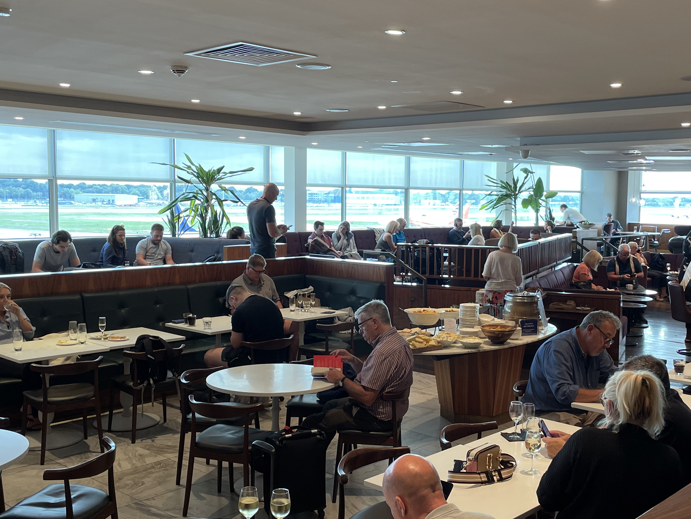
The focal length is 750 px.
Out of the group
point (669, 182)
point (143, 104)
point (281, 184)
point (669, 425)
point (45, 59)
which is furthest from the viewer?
point (669, 182)

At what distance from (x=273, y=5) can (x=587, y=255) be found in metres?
5.56

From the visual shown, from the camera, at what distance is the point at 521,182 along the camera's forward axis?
1801 centimetres

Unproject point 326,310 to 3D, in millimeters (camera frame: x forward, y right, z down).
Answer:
(7343, -176, 495)

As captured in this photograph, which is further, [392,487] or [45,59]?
[45,59]

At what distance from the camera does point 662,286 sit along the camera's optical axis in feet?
45.9

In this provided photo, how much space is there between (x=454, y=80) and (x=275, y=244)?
3.56 metres

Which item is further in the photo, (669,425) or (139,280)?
(139,280)

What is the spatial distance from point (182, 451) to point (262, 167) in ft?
37.0

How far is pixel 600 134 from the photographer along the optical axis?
11.6 meters

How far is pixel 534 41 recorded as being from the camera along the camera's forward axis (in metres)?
5.28

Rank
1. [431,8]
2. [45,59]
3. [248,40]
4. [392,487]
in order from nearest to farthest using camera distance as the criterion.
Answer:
[392,487] → [431,8] → [248,40] → [45,59]

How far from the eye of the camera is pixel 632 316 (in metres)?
9.69

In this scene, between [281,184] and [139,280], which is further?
[281,184]

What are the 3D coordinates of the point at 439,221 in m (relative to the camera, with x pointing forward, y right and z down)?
(19.59, 2.46, -1.00)

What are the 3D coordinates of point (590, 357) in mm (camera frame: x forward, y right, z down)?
(4253, 1408, 561)

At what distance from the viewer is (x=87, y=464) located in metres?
3.07

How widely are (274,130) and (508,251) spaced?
172 inches

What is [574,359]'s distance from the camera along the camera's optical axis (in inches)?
165

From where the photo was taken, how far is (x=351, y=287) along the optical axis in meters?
8.25

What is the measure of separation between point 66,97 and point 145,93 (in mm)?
1080

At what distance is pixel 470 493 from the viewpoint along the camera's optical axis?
2.83 m

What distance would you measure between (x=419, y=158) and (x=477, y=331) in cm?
1334
